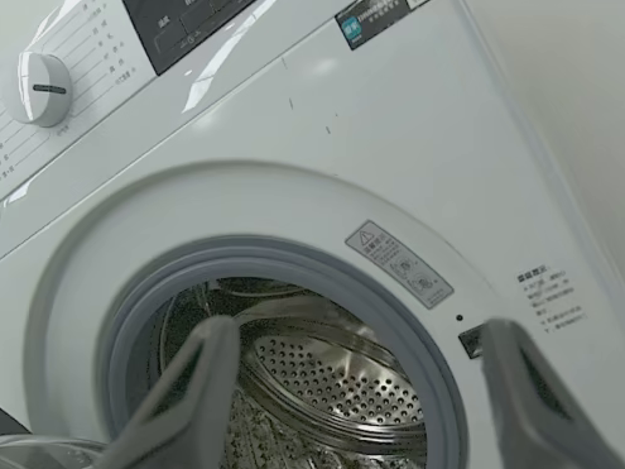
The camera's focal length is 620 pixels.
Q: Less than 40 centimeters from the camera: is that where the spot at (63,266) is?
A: no
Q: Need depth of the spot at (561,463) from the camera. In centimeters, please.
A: 7.4
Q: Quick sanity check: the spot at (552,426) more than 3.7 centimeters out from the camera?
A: yes
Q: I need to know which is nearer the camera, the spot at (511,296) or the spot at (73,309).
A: spot at (511,296)
